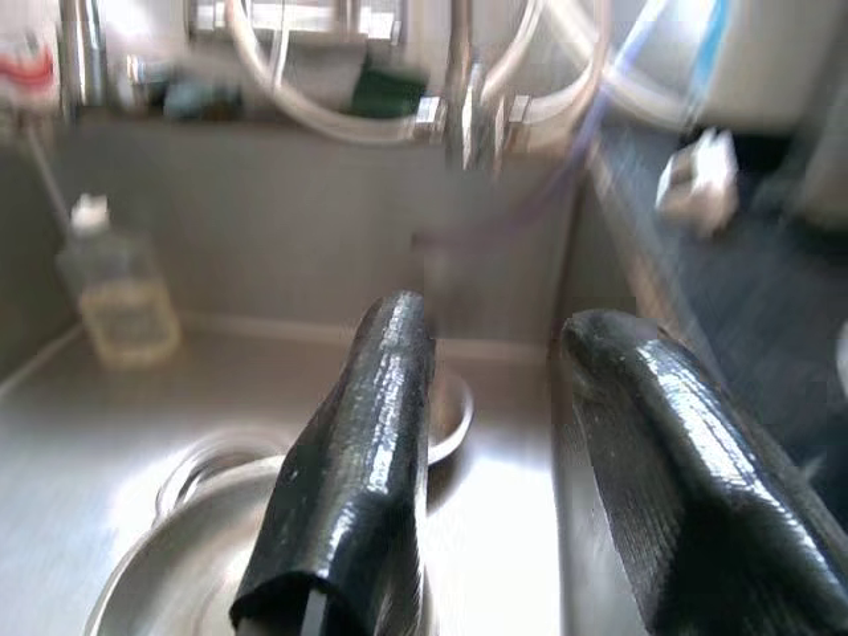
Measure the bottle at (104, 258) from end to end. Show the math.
Actual size ≈ 17.5 cm
Opposite edges: (80, 199), (150, 365)
Size in the image = √((150 − 80)² + (365 − 199)²) = 180 px
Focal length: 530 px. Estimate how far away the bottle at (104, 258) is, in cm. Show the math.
Depth = focal length × actual size / size in the image = 530 × 17.5 / 180 = 51.5 cm
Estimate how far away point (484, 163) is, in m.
0.335
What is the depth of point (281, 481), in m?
0.060
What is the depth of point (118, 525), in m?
0.398
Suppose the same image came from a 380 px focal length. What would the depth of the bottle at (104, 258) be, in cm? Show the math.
Depth = focal length × actual size / size in the image = 380 × 17.5 / 180 = 36.9 cm
